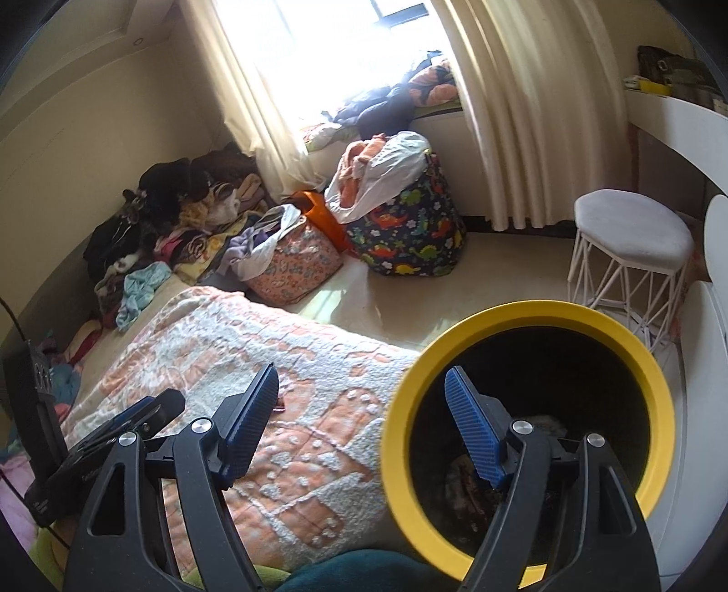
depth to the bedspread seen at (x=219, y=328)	495 mm
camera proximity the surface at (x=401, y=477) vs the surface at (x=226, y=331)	the surface at (x=401, y=477)
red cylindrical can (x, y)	not in view
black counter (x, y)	not in frame
